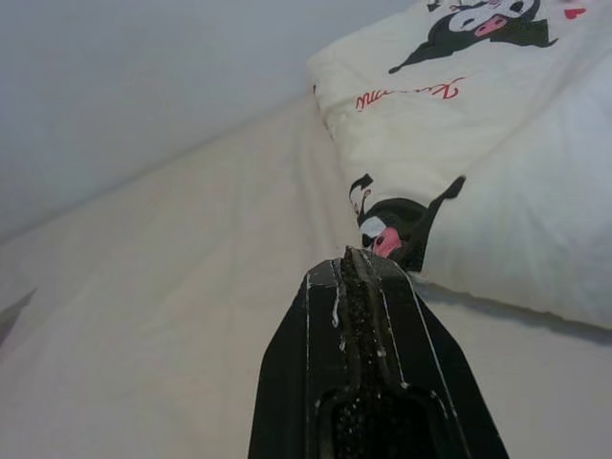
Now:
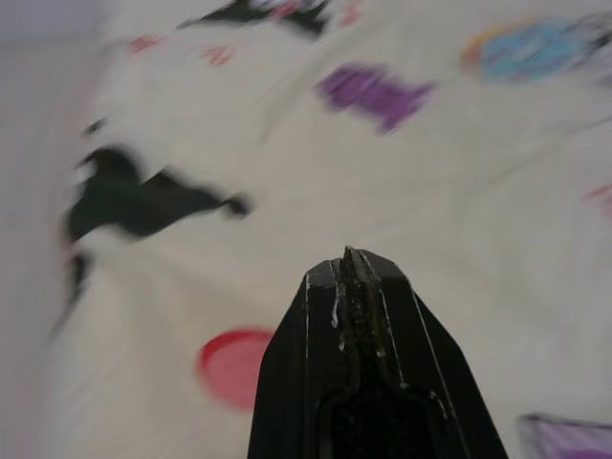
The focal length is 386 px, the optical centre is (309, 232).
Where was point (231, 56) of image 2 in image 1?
[461, 87]
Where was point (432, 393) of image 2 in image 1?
on the gripper
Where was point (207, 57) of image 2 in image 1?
[436, 95]
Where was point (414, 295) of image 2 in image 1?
on the gripper
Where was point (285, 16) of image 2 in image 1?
[494, 32]
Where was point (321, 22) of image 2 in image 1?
[544, 24]
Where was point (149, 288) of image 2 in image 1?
[467, 324]
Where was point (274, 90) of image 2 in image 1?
[530, 110]
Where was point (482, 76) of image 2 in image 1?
out of view
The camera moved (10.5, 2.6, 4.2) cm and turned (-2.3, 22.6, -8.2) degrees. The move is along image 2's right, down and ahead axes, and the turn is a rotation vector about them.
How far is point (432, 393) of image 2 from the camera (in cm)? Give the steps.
Same point in image 1: it moves with the camera, so can't triangulate
Depth ≈ 6.0 cm
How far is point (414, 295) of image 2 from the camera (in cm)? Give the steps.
Same point in image 1: it moves with the camera, so can't triangulate
Depth ≈ 7.5 cm
